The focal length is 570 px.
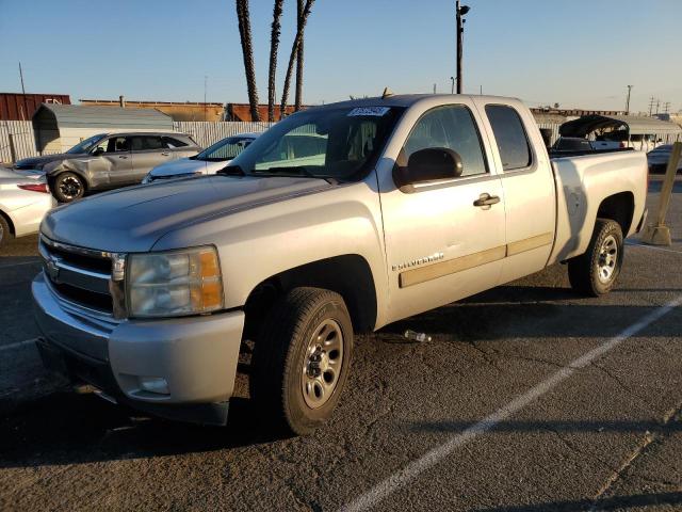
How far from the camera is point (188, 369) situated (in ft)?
8.67

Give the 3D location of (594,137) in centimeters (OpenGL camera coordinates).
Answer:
(1153, 541, -2608)

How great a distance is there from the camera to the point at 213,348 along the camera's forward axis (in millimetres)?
2682

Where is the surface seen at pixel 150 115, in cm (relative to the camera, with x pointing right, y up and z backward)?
(-946, 697, -2847)

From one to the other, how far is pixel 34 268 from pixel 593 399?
6.63 m

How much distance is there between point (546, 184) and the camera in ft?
15.4

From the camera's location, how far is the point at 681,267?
23.3ft

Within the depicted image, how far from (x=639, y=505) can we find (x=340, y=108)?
315 centimetres

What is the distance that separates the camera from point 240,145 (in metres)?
11.1

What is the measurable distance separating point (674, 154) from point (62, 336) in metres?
8.26

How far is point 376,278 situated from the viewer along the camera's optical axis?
344 cm

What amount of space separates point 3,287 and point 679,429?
645 cm

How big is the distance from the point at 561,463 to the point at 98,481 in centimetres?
232

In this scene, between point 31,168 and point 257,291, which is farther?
point 31,168

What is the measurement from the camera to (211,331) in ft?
8.73

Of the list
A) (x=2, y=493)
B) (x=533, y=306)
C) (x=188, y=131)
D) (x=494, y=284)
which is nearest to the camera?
(x=2, y=493)

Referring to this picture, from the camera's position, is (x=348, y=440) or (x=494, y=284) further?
(x=494, y=284)

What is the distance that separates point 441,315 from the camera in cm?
527

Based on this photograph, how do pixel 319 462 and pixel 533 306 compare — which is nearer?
pixel 319 462

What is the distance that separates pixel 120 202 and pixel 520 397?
2.72 metres

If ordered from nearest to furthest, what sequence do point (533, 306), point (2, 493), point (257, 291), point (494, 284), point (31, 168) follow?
1. point (2, 493)
2. point (257, 291)
3. point (494, 284)
4. point (533, 306)
5. point (31, 168)

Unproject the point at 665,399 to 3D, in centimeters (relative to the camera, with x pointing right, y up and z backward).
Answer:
(205, -91, -362)

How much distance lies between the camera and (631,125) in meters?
28.9
